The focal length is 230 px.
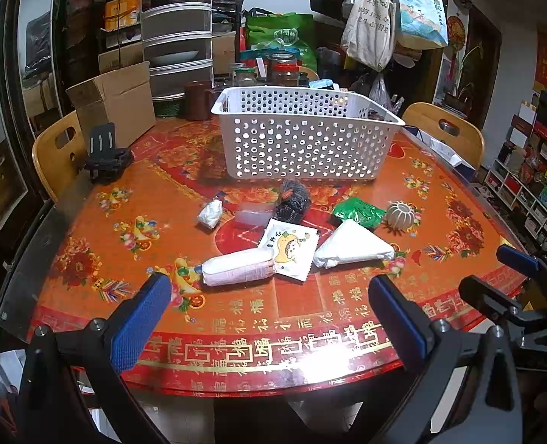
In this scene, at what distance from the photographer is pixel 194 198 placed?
349 mm

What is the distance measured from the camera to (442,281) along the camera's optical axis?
9.70 inches

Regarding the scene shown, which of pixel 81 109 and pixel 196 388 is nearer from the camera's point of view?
pixel 196 388

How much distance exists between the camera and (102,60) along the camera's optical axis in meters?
0.708

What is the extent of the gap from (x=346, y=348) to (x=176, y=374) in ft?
0.533

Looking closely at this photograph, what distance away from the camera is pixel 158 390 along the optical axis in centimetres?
15.4

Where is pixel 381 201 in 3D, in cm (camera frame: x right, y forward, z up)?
(18.3, 36.5, 3.4)

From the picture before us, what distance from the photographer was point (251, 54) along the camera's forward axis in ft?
3.237

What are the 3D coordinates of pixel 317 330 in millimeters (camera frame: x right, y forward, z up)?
(44, 211, -108)

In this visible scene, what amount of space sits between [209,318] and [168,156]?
36.9cm

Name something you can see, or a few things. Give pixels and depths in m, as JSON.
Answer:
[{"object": "cartoon-printed sachet", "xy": [289, 250], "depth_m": 0.262}, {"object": "table", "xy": [352, 308], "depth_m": 0.228}, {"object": "translucent block", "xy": [249, 214], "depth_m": 0.299}]

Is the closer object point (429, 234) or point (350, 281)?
point (350, 281)

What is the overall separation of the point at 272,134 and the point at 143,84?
456 mm

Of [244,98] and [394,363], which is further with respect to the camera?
[244,98]

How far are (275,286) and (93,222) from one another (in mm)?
304

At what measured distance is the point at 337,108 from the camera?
0.473 m

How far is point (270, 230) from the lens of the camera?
0.282 m

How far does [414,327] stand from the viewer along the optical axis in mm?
69
